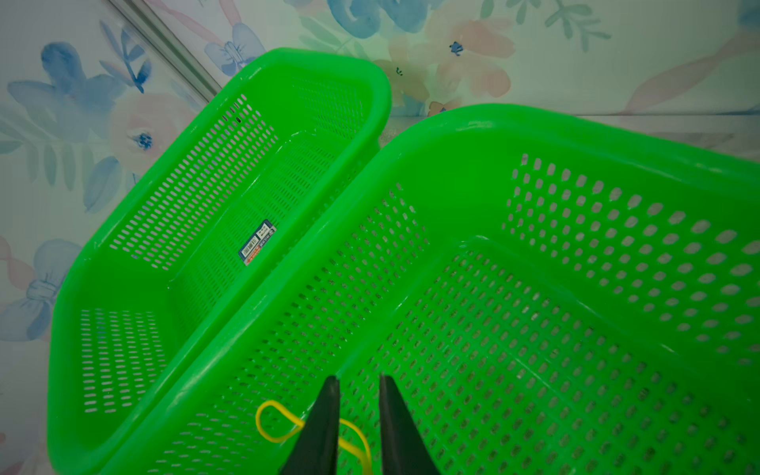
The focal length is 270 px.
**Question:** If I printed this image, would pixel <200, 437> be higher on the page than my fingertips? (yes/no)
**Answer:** no

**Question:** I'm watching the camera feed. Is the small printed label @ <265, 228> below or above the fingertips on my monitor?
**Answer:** above

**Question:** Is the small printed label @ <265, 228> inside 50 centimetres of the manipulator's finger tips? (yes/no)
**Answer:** yes

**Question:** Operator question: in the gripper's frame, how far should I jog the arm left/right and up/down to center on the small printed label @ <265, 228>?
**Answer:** 12.9 centimetres to the left, 5.6 centimetres down

